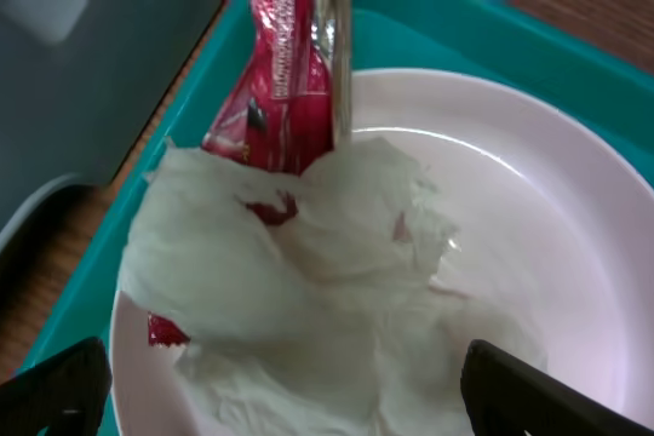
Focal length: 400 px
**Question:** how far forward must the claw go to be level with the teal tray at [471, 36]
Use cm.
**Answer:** Around 8.1 cm

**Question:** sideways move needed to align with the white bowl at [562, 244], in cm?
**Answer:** Right by 9.2 cm

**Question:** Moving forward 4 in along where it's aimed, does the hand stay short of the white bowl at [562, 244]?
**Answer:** Nope

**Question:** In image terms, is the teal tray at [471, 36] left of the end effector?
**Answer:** Nope

